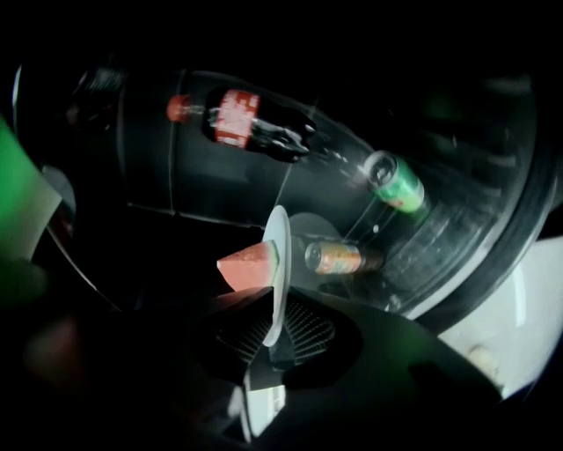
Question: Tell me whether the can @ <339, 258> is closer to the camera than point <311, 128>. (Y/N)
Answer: N

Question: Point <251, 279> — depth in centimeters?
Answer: about 13.5 centimeters

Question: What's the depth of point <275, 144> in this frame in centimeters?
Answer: about 12.9 centimeters

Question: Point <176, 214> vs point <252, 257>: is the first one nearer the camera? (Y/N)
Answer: N

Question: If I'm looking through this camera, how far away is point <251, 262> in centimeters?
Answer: about 13.2 centimeters

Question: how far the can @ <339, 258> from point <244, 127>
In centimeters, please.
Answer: about 25.5 centimeters

